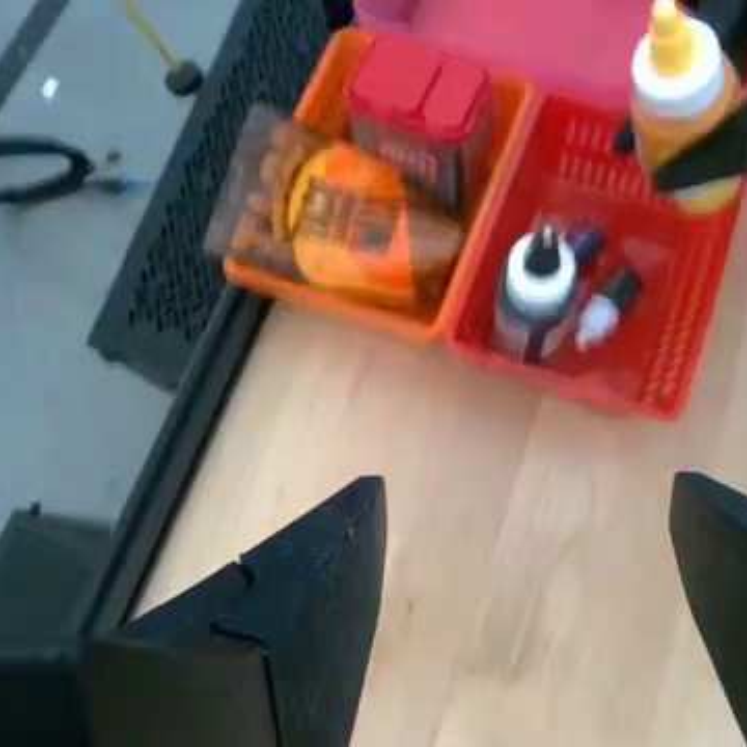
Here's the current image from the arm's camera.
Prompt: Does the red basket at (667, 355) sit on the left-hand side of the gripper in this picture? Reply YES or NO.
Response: NO

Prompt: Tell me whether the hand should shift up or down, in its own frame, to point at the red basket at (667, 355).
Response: down

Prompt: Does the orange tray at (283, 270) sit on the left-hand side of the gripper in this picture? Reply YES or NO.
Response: YES

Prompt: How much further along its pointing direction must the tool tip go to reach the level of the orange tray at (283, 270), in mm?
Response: 232 millimetres

